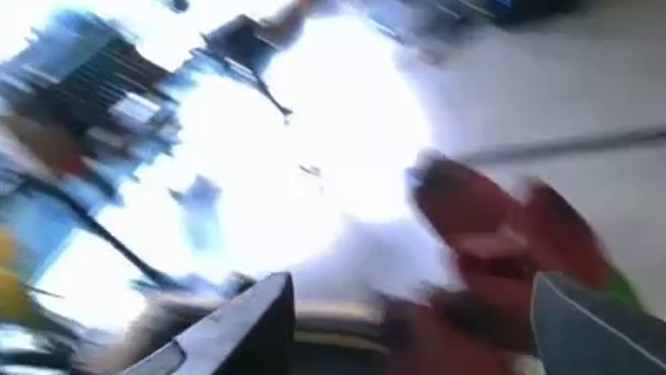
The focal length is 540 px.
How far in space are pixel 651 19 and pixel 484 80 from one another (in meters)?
0.776

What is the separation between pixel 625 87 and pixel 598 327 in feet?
7.533

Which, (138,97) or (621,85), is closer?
(621,85)

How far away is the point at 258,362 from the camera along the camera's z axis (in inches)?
3.06

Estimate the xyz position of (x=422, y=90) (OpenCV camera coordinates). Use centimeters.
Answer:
(49.5, -52.9, 293.7)

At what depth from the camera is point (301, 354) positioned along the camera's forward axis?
2.148 ft

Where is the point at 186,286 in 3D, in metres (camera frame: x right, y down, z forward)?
(-0.732, 0.501, 2.770)

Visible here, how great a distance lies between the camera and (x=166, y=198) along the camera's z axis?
380.1 cm

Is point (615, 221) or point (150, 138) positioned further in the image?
point (150, 138)

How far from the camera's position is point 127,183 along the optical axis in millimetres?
3694

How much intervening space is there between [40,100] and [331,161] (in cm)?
135.3

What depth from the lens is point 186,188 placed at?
3.754 meters

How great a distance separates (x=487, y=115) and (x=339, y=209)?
2.639 ft

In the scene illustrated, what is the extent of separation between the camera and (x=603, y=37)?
236.8 centimetres

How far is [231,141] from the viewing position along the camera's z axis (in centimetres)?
391.3

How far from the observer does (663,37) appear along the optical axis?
2.140 m

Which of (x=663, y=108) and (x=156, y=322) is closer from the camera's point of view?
(x=156, y=322)
